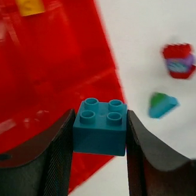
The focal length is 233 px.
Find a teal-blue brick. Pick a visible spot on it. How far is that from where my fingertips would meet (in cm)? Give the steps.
Where the fingertips would meet: pixel (100, 112), depth ≈ 14.9 cm
Teal-blue brick: pixel (100, 126), depth ≈ 13.1 cm
Ahead = object depth - fingertip depth = 13.1 - 14.9 = -1.8 cm
Right of the fingertips ≈ 0.1 cm
Down from the fingertips ≈ 0.5 cm
Distance = √(ahead² + right² + down²) = √((-1.8)² + 0.1² + 0.5²) = 1.9 cm
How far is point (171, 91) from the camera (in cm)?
56.7
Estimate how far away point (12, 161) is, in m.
0.068
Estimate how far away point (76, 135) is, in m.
0.131
